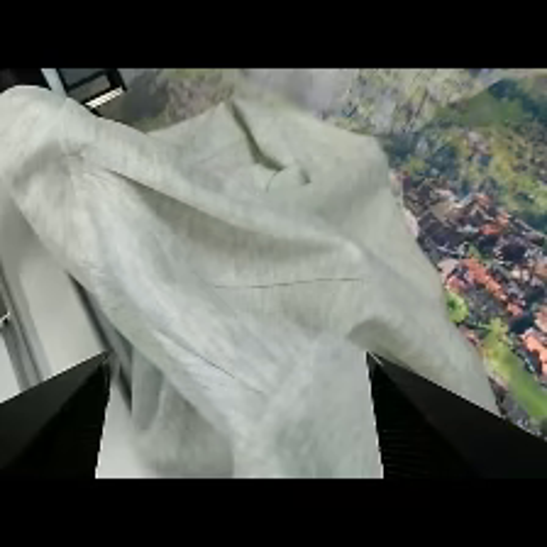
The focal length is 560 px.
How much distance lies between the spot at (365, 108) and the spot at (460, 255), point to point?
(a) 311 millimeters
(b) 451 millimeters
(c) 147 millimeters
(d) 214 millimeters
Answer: d
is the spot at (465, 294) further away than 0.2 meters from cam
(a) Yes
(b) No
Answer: a
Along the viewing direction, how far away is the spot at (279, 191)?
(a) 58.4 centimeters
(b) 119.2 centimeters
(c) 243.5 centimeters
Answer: a
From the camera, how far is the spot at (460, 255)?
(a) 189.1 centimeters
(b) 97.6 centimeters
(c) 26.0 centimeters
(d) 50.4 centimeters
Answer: d
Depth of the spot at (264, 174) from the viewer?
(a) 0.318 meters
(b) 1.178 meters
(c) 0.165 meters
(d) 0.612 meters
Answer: d
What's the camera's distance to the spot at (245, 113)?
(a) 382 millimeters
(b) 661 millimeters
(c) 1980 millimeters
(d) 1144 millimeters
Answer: b
